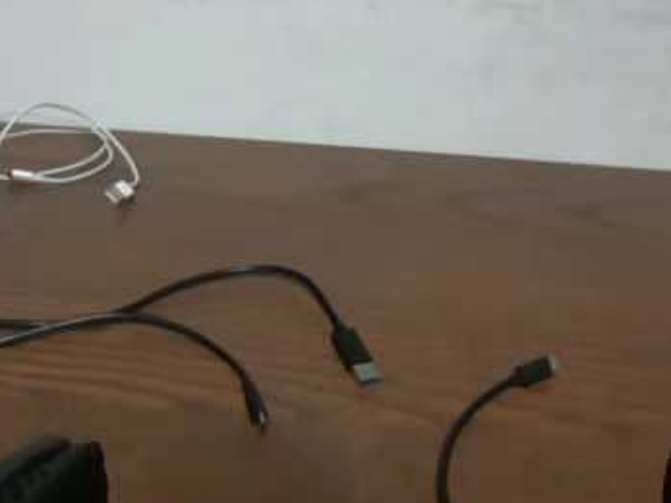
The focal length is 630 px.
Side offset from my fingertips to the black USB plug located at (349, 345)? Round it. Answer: left: 1 in
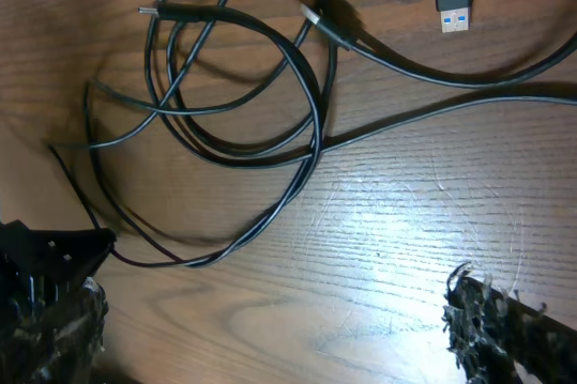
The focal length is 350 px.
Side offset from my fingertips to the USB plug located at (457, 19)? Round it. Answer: right: 4 in
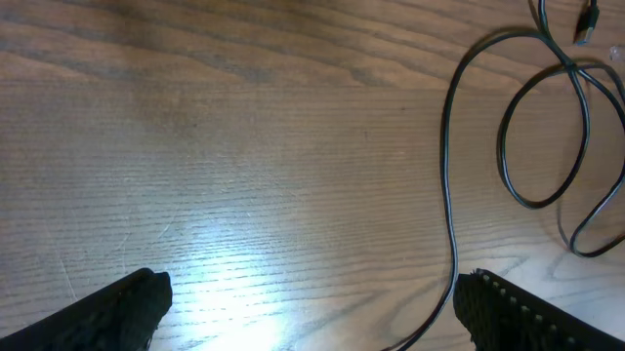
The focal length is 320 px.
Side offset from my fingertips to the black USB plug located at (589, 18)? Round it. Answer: right: 10 in
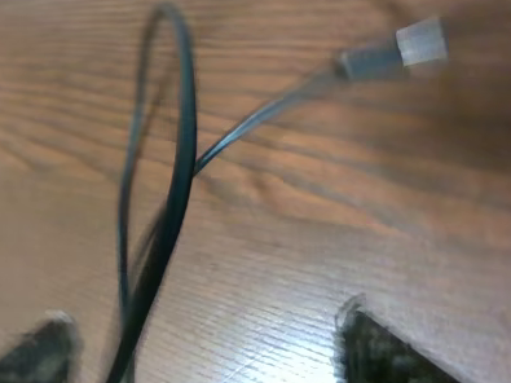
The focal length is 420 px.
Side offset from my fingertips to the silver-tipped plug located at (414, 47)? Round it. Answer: right: 4 in
